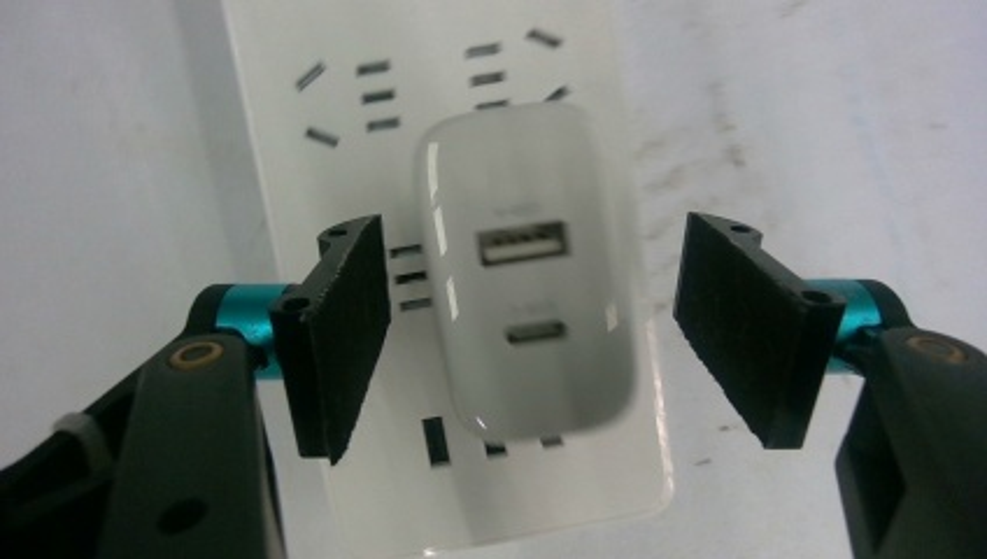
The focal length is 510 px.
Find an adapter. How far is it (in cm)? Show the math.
Pixel: (529, 289)
Edges: (498, 110), (555, 434)
Span in pixels = sqrt((555 - 498)^2 + (434 - 110)^2) = 329 px
Real span ≈ 7.4 cm
Distance from the camera = focal length * real span / span in pixels = 510 * 7.4 / 329 = 11.5 cm
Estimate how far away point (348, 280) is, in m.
0.082
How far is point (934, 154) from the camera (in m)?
0.151
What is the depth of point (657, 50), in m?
0.145
